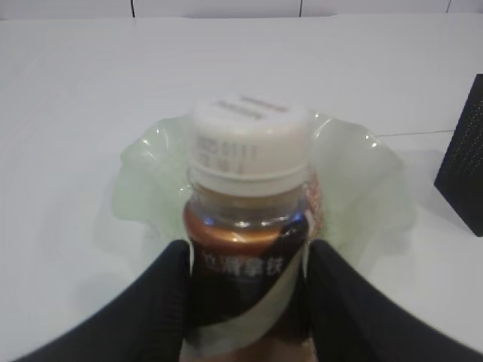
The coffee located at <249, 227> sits 10.0 cm from the camera.
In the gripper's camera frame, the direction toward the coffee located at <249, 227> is up.
